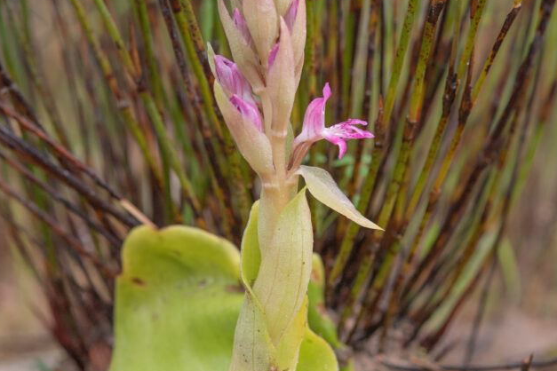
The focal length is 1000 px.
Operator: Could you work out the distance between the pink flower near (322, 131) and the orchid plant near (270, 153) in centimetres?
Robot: 1.7 centimetres
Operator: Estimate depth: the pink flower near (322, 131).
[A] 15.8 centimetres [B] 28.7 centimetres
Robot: [B] 28.7 centimetres
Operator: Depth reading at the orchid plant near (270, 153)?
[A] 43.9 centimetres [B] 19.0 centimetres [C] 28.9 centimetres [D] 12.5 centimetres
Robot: [C] 28.9 centimetres
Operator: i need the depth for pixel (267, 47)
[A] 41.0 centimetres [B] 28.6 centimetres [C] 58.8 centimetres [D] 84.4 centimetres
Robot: [B] 28.6 centimetres
